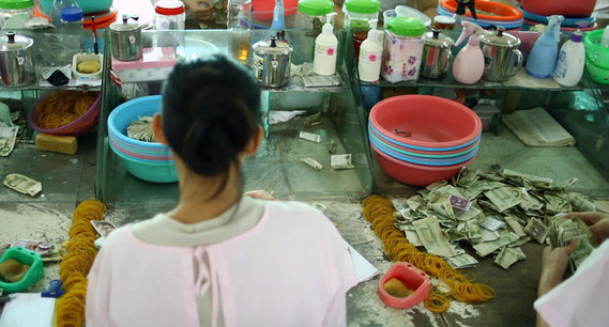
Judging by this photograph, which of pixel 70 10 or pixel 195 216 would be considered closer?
pixel 195 216

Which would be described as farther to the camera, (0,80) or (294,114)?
(294,114)

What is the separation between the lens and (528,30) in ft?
9.78

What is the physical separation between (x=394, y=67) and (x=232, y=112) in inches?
58.1

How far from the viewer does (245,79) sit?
47.5 inches

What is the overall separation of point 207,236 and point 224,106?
27 cm

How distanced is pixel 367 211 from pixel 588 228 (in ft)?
2.40

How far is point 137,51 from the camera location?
2.25 metres

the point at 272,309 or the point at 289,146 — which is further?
the point at 289,146

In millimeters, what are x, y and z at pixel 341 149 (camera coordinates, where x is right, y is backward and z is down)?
(158, -2612, -66)

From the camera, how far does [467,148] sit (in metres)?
2.32

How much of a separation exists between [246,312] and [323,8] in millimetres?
1922

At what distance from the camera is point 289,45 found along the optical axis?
2.42 metres

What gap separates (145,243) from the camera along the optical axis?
117 centimetres

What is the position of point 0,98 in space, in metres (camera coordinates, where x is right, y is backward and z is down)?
(-1.38, -2.48, -0.29)

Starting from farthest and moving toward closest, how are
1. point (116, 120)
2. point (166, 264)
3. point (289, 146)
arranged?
point (289, 146) → point (116, 120) → point (166, 264)

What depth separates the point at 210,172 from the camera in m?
1.16

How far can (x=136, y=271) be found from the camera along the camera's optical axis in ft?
3.89

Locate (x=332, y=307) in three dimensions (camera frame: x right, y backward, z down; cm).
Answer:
(6, -146, 35)

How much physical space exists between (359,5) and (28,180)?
1718 millimetres

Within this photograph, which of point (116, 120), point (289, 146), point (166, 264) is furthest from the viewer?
point (289, 146)

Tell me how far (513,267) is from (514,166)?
679 mm

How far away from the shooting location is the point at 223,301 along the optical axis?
1216mm
